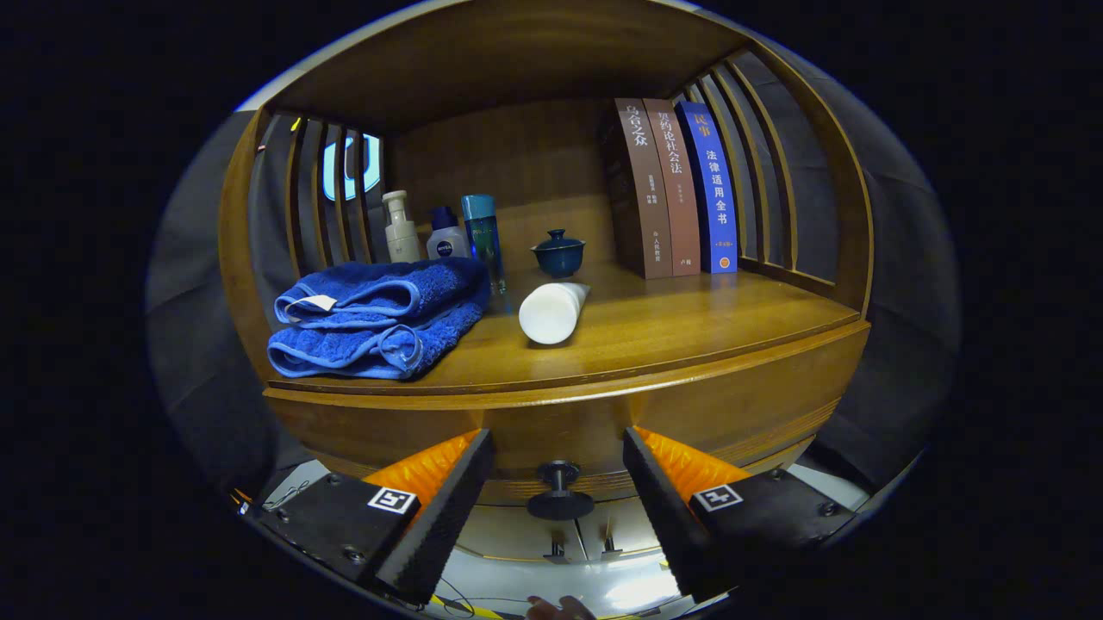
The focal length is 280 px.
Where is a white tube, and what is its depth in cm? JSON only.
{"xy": [552, 312], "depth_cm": 17.2}
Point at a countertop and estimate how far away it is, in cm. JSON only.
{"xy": [672, 327], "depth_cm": 18.0}
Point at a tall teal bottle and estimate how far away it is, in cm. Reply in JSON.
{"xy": [482, 237], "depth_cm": 31.9}
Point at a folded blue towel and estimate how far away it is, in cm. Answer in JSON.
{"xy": [375, 319], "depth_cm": 16.0}
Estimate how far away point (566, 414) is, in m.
0.129
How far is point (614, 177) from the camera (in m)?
0.353
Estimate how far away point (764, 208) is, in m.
0.239
